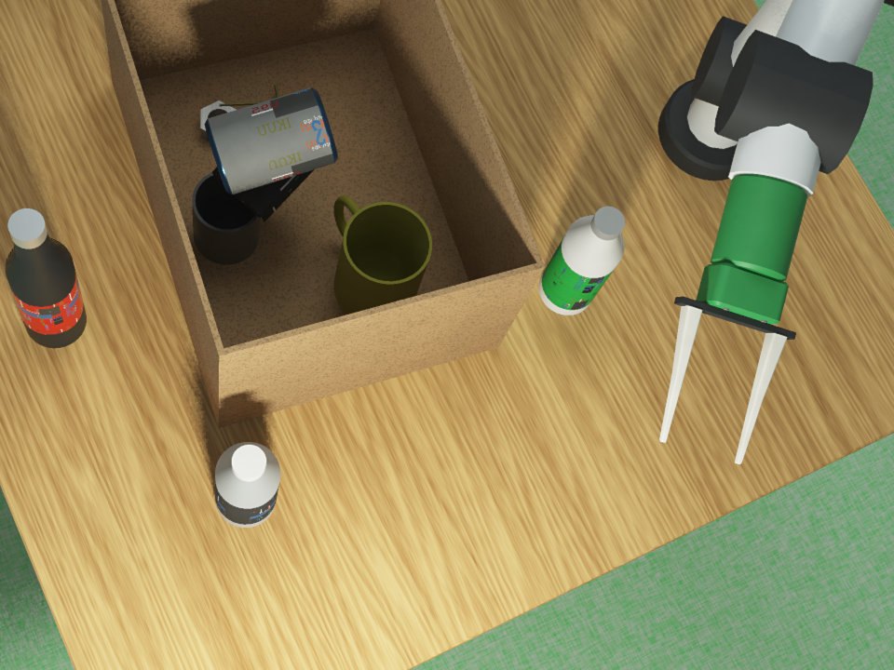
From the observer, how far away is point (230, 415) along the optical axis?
1342 mm

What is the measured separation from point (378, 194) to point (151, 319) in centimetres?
27.6

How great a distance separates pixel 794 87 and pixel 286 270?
1.901 feet

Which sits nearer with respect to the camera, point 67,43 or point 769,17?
point 769,17

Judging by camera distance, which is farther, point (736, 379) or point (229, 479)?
point (736, 379)

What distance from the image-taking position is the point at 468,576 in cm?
135.8

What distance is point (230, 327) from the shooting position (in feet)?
4.606

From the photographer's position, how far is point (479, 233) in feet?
4.536

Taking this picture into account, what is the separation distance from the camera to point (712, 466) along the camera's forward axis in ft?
4.715

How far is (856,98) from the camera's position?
1075 mm

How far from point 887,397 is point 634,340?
284mm

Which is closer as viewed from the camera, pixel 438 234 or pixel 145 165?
pixel 145 165

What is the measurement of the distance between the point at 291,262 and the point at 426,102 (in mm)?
217

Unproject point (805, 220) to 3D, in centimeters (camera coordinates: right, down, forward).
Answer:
(40.3, -12.9, 155.5)

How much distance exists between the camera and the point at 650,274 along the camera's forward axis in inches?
59.12

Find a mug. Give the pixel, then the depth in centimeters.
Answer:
(223, 217), 143.9 centimeters

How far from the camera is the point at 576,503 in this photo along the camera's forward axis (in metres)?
1.401

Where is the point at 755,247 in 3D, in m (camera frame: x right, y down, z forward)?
(0.240, -0.068, 1.077)
